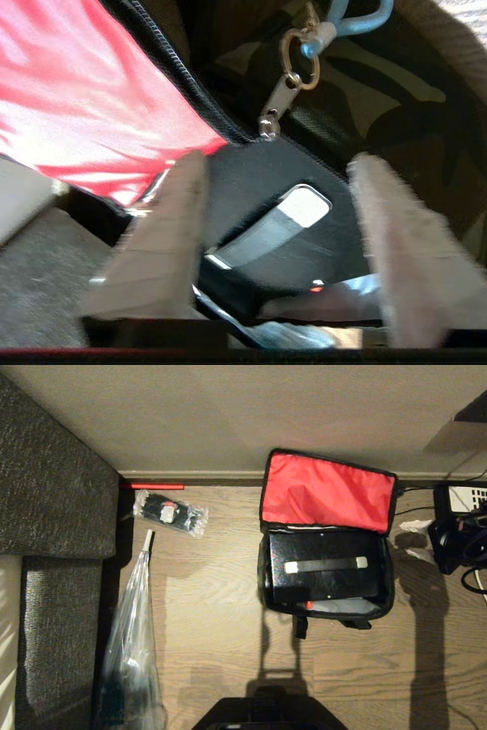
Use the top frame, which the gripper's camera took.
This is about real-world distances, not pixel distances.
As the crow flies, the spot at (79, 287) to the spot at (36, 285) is 3 inches.
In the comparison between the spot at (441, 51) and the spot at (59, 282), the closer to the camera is the spot at (441, 51).
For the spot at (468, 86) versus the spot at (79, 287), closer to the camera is the spot at (468, 86).
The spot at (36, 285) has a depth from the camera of 25 inches.
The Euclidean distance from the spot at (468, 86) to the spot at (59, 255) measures 29 inches.
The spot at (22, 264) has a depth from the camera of 25 inches.
